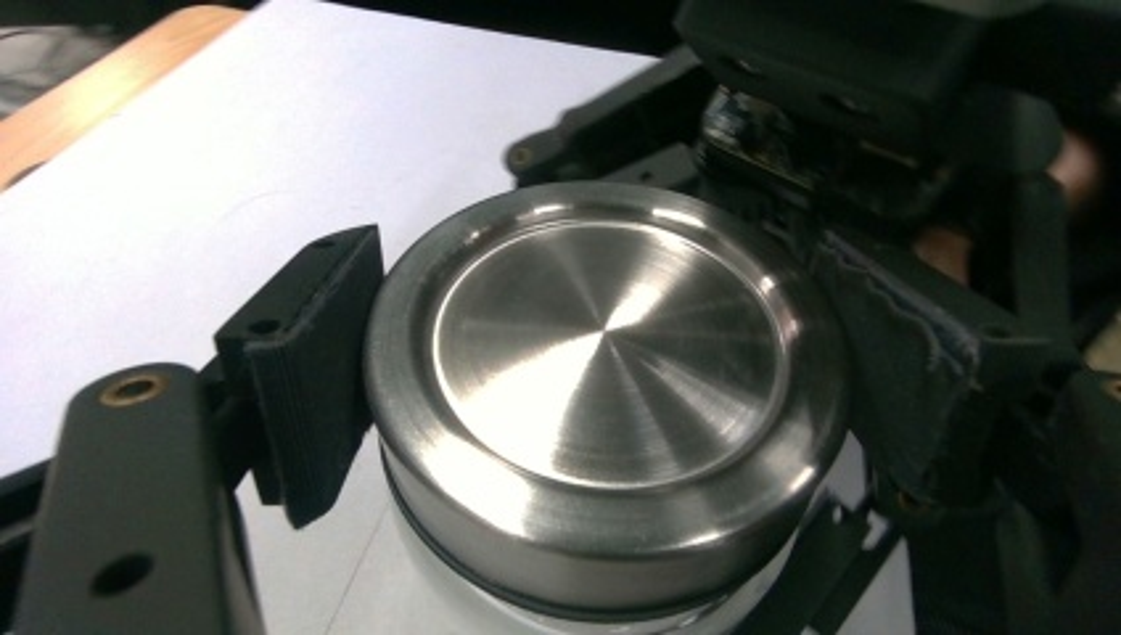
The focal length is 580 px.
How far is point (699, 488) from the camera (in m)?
0.073
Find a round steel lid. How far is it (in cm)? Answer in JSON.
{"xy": [604, 379], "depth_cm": 8.2}
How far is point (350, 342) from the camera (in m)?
0.088
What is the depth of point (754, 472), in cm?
7.5
